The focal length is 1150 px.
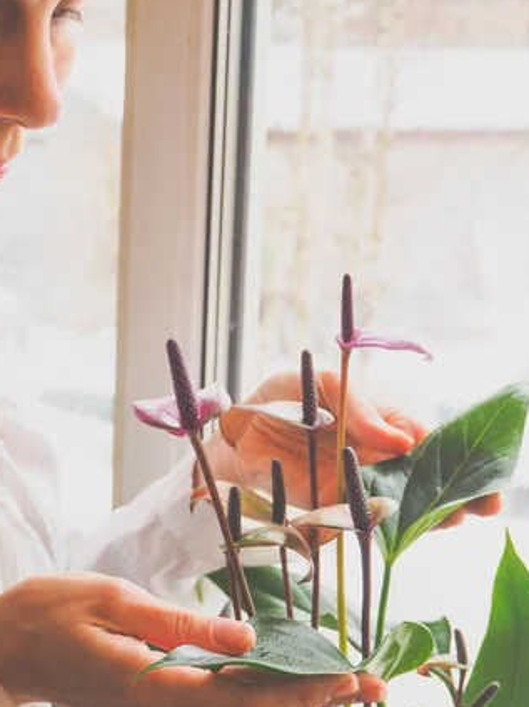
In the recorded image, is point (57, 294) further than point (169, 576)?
Yes

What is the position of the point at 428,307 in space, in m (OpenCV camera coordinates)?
(0.12, -0.03, 0.87)

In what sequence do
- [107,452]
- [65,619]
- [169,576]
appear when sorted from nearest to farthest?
[65,619], [169,576], [107,452]

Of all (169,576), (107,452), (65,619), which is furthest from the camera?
(107,452)

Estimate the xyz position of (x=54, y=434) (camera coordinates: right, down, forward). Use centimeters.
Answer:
(-23, 9, 124)

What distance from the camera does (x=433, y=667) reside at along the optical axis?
56cm

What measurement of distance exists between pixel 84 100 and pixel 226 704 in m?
0.76

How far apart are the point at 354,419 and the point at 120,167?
49cm

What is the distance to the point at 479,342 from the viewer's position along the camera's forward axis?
85 centimetres

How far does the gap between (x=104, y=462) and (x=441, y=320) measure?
0.46 metres

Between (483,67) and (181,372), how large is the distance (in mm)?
409

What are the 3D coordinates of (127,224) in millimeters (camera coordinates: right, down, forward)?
(-121, -114, 1017)

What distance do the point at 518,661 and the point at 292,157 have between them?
1.54 feet

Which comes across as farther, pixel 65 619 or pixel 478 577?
pixel 478 577

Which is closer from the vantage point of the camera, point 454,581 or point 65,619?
point 65,619

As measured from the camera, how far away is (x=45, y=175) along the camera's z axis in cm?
117

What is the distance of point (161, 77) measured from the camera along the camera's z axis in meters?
0.98

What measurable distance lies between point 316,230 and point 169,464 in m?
0.26

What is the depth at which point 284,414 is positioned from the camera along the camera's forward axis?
56 cm

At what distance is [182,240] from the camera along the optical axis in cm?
99

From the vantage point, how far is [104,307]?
44.9 inches

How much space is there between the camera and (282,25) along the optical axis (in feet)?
3.07

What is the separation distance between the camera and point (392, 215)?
89 cm
